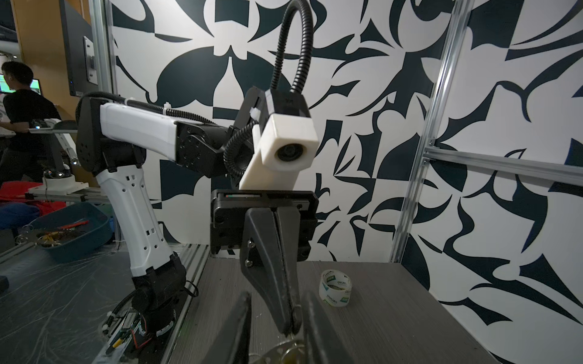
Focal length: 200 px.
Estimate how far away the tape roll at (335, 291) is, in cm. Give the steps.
Physical size ≈ 9.8 cm
Edge pixels: (332, 306), (338, 270)
Size in pixels = √((338 - 332)² + (306 - 270)²) = 36 px
Distance = focal length × physical size / size in pixels = 200 × 9.8 / 36 = 54.4 cm
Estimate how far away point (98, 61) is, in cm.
56.6
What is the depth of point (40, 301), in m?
0.472
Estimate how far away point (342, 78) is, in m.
0.656
